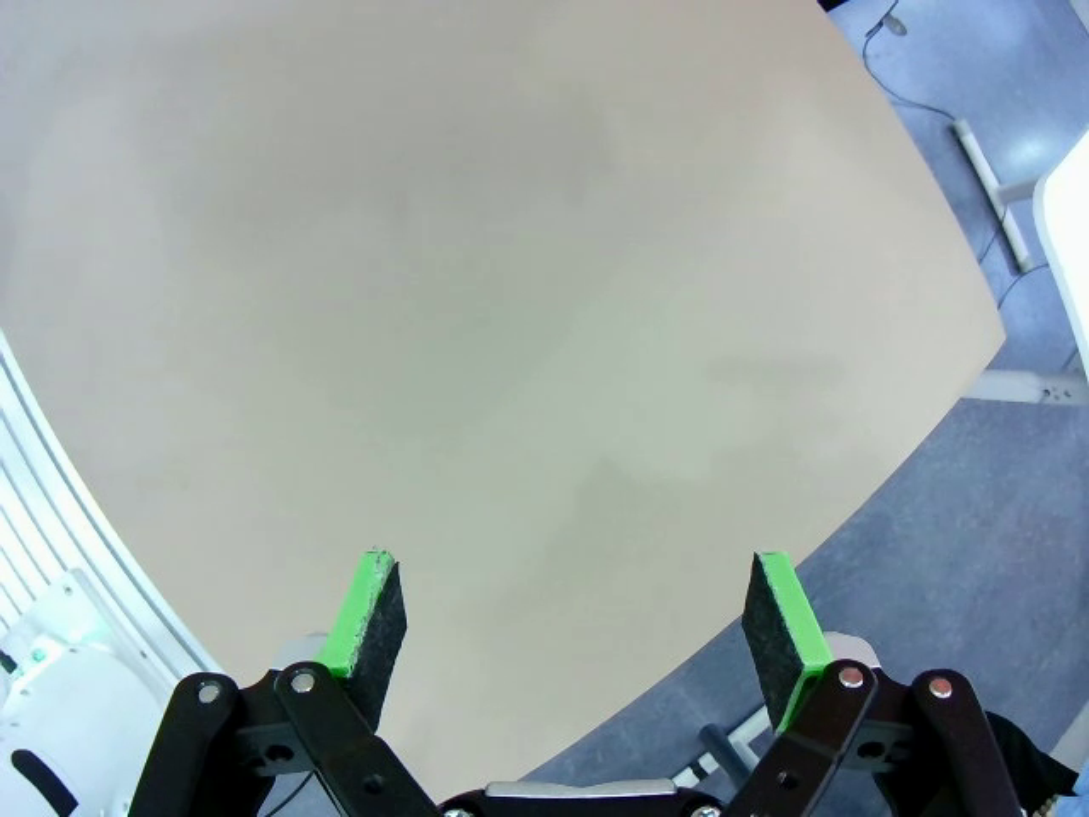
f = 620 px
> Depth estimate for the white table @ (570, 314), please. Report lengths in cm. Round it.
34
